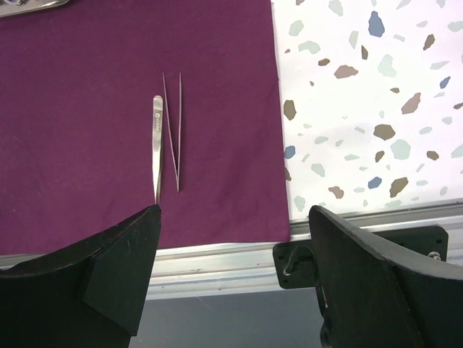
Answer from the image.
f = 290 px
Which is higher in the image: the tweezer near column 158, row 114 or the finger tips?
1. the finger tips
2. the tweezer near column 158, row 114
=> 2
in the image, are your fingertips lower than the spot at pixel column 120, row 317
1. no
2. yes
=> 1
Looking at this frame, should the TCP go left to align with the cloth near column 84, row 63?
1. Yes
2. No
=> 1
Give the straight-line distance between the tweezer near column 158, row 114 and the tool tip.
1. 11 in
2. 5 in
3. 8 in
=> 3
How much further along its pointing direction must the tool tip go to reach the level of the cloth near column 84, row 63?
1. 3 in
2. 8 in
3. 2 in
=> 2
